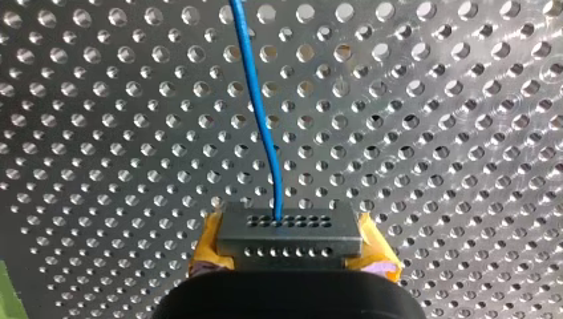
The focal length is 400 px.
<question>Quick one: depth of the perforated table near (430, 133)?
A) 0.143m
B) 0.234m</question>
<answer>B) 0.234m</answer>
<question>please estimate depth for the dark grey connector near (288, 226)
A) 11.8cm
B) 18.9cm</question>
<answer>A) 11.8cm</answer>
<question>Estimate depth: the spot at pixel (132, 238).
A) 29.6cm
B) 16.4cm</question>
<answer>A) 29.6cm</answer>
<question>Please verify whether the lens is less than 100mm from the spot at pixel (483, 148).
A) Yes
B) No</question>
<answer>B) No</answer>
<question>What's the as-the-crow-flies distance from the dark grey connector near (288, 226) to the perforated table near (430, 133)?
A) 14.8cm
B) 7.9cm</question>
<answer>A) 14.8cm</answer>
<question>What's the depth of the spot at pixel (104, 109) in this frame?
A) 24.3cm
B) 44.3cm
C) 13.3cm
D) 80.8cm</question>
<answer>A) 24.3cm</answer>
